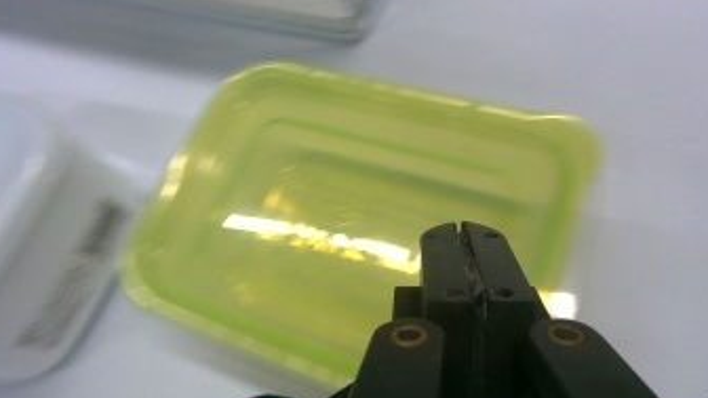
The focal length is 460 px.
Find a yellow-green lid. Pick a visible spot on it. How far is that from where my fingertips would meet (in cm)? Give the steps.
Where the fingertips would meet: pixel (456, 262), depth ≈ 11.2 cm
Yellow-green lid: pixel (365, 194), depth ≈ 21.1 cm
Ahead = object depth - fingertip depth = 21.1 - 11.2 = 9.9 cm
Right of the fingertips ≈ -3.4 cm
Down from the fingertips ≈ -2.5 cm
Straight-line distance = √(ahead² + right² + down²) = √(9.9² + (-3.4)² + (-2.5)²) = 10.8 cm
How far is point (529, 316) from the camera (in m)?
0.080
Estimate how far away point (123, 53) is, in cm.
28.2
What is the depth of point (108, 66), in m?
0.280
